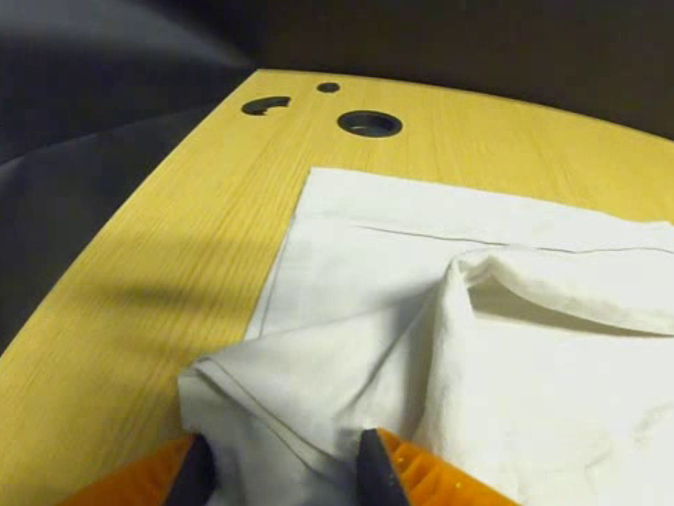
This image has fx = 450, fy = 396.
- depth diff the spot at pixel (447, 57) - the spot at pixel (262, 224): 6 inches
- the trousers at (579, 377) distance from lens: 6 inches
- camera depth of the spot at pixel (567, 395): 6 inches
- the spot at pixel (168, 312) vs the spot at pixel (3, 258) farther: the spot at pixel (3, 258)
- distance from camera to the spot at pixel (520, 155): 13 inches
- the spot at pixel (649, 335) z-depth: 7 inches
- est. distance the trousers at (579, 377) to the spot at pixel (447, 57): 15 inches
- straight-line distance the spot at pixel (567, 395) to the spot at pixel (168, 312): 7 inches
